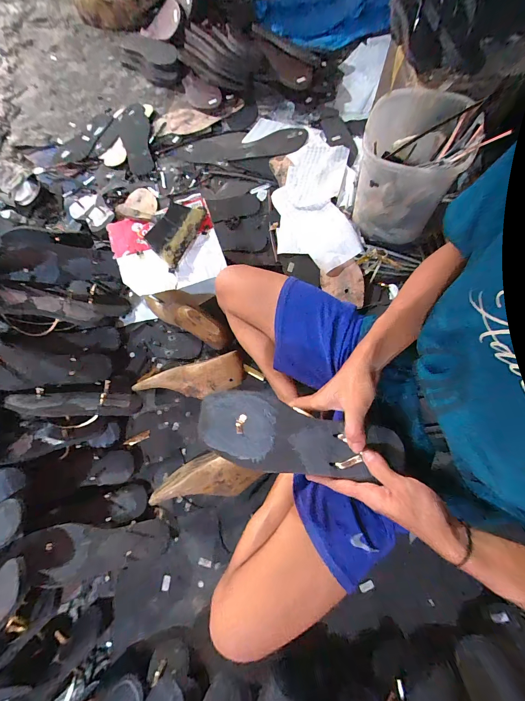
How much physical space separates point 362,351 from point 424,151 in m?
0.575

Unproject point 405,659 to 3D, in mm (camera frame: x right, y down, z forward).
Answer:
(230, 496, 479)

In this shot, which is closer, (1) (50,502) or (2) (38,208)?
(1) (50,502)

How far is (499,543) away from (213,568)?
0.467 meters

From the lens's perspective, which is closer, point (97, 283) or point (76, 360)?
point (76, 360)

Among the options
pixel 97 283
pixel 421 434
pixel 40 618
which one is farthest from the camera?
pixel 97 283

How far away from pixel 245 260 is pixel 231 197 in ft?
0.684

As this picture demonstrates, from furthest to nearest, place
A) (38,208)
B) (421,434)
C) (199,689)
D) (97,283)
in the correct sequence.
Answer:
(38,208)
(97,283)
(199,689)
(421,434)

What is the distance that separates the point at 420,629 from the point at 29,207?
1.320 meters

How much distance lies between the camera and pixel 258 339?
23.73 inches

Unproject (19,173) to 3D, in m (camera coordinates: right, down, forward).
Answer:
(-0.674, -0.489, 0.826)

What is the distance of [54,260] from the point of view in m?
0.643

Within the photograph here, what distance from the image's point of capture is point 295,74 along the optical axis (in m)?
0.841

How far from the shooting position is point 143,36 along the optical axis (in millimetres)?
994

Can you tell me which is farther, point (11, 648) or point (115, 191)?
point (115, 191)

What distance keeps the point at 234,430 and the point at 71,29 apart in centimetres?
164.2

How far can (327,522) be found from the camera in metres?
0.427

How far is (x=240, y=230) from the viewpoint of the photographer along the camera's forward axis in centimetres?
77.5

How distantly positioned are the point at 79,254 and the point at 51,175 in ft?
1.336

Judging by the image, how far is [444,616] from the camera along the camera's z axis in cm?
51.1

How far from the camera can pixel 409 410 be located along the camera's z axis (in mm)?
390

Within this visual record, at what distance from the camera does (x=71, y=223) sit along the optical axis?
2.637 feet

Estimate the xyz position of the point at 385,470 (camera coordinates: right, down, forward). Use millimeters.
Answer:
(141, 137, 342)
